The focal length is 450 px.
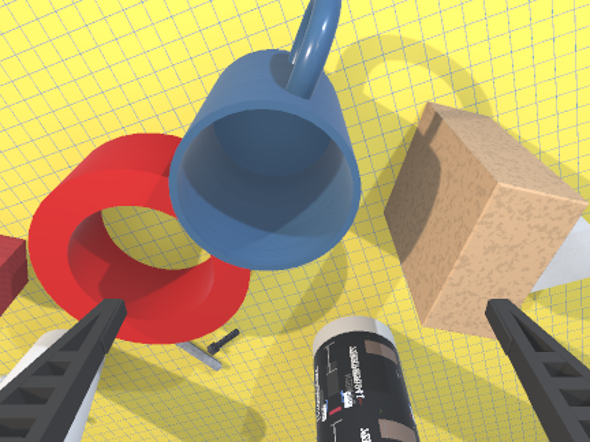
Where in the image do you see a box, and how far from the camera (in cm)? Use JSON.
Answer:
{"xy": [474, 218], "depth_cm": 16.6}

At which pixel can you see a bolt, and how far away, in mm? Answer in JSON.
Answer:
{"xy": [220, 343], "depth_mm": 326}

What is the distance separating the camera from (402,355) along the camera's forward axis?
13.42 inches

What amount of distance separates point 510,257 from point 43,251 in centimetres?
22.1

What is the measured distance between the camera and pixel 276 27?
22.0cm

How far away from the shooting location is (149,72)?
0.231 meters

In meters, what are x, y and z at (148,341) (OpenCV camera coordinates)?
(-0.087, 0.072, 0.265)

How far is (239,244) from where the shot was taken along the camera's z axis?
7.61 inches

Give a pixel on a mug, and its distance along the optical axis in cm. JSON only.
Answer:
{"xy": [271, 158], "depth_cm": 25.2}

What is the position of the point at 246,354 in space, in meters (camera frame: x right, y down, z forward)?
(-0.037, 0.101, 0.340)

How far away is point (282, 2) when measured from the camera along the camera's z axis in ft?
0.702

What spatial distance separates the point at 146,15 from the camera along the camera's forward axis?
0.713 ft

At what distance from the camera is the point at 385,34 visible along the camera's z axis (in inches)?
8.72

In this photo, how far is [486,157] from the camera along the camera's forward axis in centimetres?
17.7
